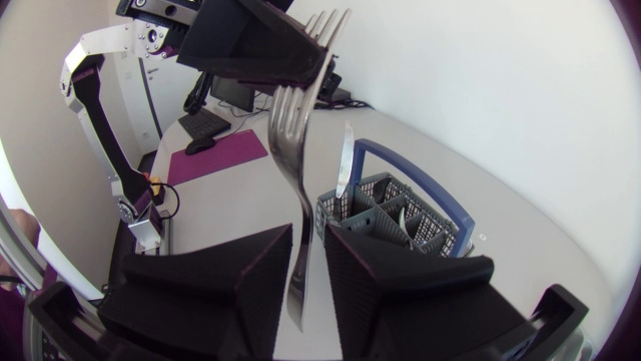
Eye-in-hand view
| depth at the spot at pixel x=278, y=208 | 522 millimetres. |
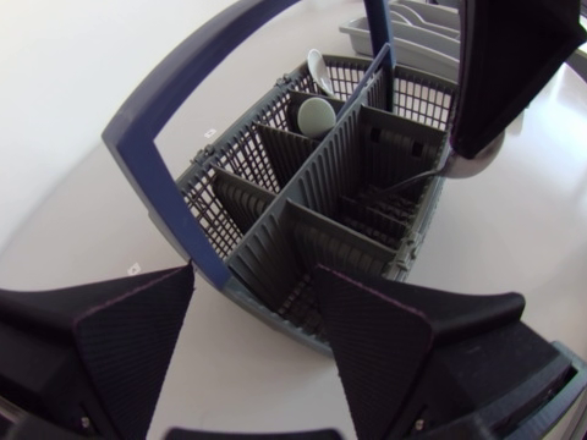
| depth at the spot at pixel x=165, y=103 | 67 millimetres. |
